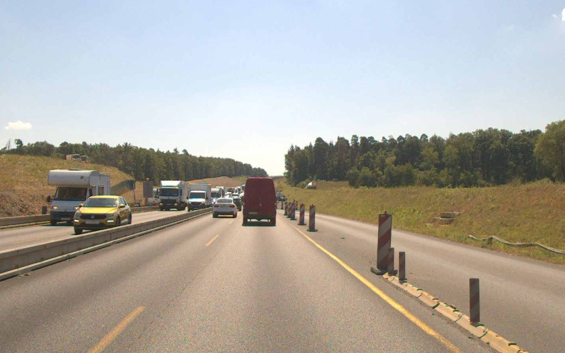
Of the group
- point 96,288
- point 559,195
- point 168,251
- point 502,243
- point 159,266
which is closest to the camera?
point 96,288

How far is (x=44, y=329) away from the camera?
7.40 meters

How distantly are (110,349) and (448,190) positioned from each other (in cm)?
4170

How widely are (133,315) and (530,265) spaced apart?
1095cm

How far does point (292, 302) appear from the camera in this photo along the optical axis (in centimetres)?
962

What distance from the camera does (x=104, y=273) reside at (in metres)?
12.9

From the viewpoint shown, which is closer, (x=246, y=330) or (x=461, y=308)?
(x=246, y=330)

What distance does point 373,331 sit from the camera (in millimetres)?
7450

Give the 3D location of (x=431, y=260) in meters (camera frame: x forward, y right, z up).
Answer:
(16.52, 3.83, -2.06)

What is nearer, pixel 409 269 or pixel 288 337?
pixel 288 337

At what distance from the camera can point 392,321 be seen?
319 inches

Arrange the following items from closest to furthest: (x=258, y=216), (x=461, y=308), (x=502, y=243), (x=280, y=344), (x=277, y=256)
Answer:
(x=280, y=344) → (x=461, y=308) → (x=277, y=256) → (x=502, y=243) → (x=258, y=216)

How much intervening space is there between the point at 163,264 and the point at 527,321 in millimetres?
8735

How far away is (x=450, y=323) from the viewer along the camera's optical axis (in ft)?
26.4

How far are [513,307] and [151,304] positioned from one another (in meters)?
5.26

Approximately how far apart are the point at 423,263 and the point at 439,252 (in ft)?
11.9

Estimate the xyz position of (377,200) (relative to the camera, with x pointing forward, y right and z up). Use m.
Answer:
(66.55, 9.85, -2.35)

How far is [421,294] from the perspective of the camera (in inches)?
402

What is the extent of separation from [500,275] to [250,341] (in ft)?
26.7

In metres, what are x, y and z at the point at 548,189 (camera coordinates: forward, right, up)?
(31.63, 13.01, -0.60)

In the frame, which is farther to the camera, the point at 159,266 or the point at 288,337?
the point at 159,266

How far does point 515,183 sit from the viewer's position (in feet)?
122

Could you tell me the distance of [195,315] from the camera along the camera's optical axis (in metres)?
8.52
